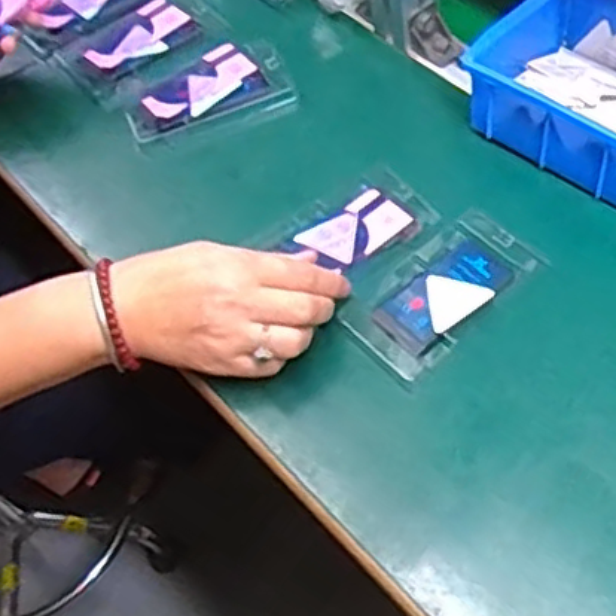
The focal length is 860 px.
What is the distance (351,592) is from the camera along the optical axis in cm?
131.4

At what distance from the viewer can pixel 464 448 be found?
0.491 metres

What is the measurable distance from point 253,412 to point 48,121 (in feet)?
1.114

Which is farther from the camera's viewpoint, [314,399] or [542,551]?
[314,399]

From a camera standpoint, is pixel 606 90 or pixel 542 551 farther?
pixel 606 90

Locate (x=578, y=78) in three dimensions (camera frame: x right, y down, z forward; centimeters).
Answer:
(20.1, -17.1, 61.5)

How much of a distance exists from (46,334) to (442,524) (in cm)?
24.8

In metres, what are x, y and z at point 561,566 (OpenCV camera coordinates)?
(0.134, 0.137, 0.441)

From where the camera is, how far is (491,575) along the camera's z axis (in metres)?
0.445

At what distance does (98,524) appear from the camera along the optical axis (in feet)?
3.869

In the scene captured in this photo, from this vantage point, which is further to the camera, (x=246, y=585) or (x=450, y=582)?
(x=246, y=585)

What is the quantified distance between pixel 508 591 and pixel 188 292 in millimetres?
243

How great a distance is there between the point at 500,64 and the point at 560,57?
64 millimetres

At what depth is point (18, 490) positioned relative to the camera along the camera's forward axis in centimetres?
109.9

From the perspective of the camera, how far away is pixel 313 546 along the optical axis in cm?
128.7

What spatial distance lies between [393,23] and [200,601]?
0.913 meters

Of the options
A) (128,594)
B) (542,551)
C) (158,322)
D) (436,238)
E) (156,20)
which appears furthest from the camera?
(128,594)

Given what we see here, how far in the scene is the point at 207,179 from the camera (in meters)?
0.645

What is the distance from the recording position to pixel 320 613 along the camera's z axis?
4.305 ft

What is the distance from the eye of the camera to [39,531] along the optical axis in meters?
1.213

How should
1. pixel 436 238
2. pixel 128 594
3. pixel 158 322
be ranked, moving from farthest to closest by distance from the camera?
pixel 128 594
pixel 436 238
pixel 158 322

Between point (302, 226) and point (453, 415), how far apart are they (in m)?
0.181

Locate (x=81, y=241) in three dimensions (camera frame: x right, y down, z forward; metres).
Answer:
(-0.152, -0.046, 0.620)
